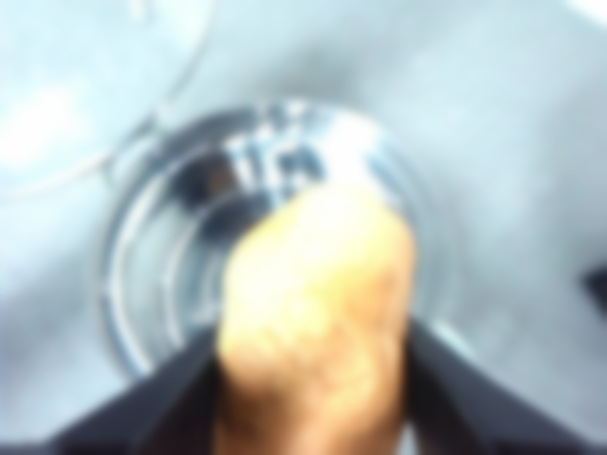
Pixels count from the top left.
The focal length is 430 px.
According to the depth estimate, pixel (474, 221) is 43.4 cm from the camera.
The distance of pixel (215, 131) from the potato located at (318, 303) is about 26.0 cm.
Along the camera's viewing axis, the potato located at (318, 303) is 9.5 cm out.
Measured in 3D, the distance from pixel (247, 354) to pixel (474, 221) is 38.4 cm.
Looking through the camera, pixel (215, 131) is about 32.7 cm away.
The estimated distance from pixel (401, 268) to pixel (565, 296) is 37.0 cm.
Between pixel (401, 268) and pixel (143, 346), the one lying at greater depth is pixel (143, 346).
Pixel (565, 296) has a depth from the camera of 40.4 cm.
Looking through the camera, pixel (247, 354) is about 9.6 cm away.
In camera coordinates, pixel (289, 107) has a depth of 32.4 cm.
